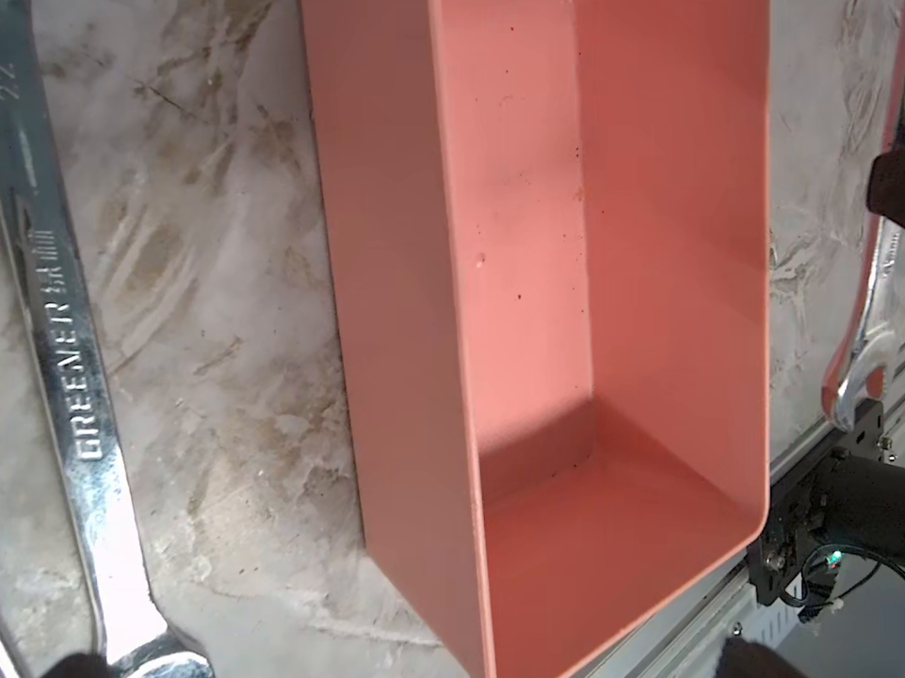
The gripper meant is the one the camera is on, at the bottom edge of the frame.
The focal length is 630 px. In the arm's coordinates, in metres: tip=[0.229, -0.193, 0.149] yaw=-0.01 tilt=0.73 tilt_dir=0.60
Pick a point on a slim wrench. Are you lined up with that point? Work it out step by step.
Slim wrench: at (159, 665)
Where the gripper would land, going straight down: (166, 456)
Offset right in the image ≈ -0.005 m
Offset up in the image ≈ -0.063 m
Image right, in the arm's axes = (cos(yaw), sin(yaw)) = (cos(-0.01), sin(-0.01)) = (1.000, -0.010)
Image up, in the arm's axes = (-sin(yaw), cos(yaw)) = (0.010, 1.000)
Move = offset right × image right + offset up × image up = -0.005 × (1.000, -0.010) + (-0.063) × (0.010, 1.000) = (-0.006, -0.063) m
Goal = tip + move = (0.229, -0.193) + (-0.006, -0.063) = (0.223, -0.256) m
Distance to move = √((-0.006)² + (-0.063)²) = 0.063 m
Lined up (within 0.02 m)? 0.063 ≥ 0.02, so no
